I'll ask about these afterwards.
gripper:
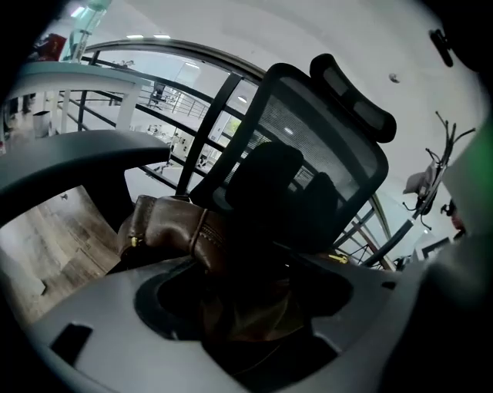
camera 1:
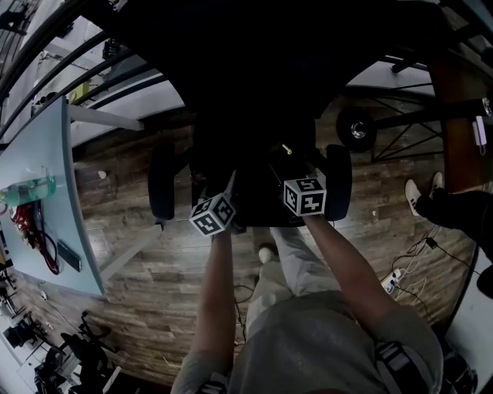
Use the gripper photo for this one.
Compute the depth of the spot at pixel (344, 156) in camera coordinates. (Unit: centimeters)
~27.1 centimetres
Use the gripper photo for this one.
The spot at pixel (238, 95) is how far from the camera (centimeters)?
~42.0 centimetres
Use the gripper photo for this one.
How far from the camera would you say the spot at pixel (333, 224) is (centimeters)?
~30.2 centimetres
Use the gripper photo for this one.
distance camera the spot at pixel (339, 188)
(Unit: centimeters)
~28.6 centimetres
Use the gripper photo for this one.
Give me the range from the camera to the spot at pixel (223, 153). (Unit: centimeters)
~26.9 centimetres
